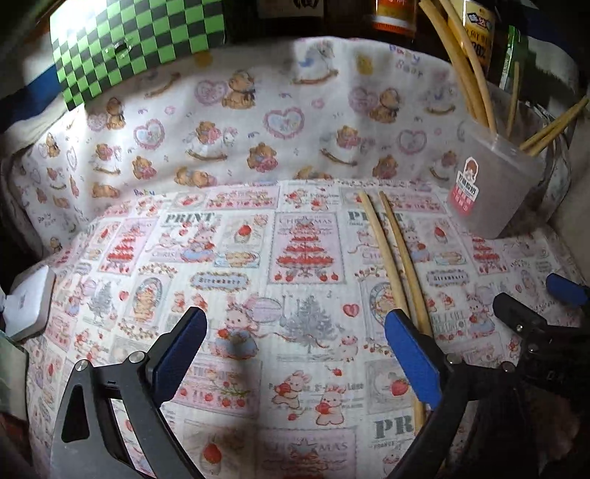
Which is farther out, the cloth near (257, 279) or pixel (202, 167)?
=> Pixel (202, 167).
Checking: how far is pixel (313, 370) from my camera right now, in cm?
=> Around 11.3 centimeters.
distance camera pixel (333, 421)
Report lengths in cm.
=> Around 9.3 centimeters.
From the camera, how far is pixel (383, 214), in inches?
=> Around 7.6 inches.
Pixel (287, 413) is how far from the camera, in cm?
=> Around 9.7 centimeters.
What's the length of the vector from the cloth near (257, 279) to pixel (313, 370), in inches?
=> Around 2.8 inches.
